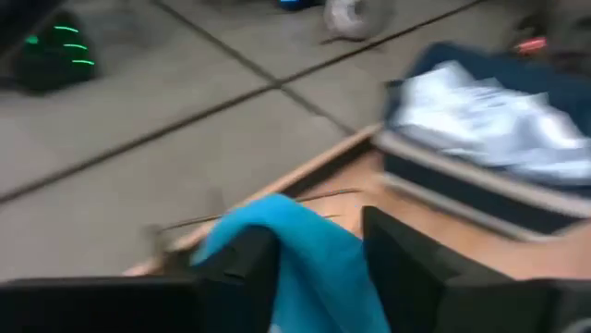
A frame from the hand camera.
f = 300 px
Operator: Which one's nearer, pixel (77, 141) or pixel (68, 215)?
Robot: Pixel (68, 215).
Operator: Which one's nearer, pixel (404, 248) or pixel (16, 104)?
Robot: Pixel (404, 248).
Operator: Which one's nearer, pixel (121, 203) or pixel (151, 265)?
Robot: Pixel (151, 265).
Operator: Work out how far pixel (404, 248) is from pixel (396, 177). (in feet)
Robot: 1.3 ft.
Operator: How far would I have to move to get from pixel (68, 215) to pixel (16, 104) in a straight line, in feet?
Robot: 4.1 ft.
